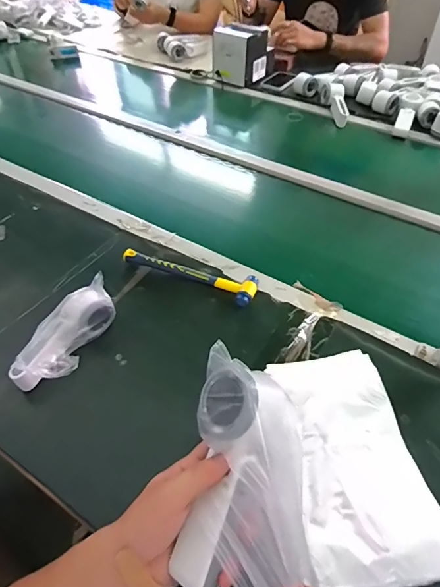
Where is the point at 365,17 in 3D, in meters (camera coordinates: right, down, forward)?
(0.520, -0.985, 1.369)

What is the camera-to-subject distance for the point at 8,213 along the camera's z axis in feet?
2.719

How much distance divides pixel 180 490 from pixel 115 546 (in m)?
0.062

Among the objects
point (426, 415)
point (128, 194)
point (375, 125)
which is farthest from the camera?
point (128, 194)

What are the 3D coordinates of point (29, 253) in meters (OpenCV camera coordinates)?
(-0.359, -0.076, 0.759)

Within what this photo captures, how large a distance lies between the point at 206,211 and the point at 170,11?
0.994 meters

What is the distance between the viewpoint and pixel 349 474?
428 mm

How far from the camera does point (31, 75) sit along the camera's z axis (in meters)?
1.745

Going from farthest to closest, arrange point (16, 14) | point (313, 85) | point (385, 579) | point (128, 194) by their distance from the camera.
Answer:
1. point (128, 194)
2. point (16, 14)
3. point (313, 85)
4. point (385, 579)

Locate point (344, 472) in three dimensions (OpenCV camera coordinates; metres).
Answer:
(0.132, 0.189, 0.429)

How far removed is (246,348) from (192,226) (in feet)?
5.894

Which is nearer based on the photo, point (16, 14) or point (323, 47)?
point (323, 47)

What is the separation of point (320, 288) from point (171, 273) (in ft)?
0.843

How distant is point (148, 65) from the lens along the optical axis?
1.378 metres

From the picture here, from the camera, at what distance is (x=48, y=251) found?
75.8 centimetres

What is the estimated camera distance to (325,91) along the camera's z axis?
45.06 inches

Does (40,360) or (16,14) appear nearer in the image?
(40,360)

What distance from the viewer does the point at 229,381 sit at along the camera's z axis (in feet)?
1.100

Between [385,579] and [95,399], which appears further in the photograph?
[95,399]

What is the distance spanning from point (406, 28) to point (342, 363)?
253.5 centimetres

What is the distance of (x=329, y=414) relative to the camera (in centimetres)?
46.1

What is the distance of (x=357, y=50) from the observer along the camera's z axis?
1.353 metres

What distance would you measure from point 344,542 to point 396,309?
38.9cm
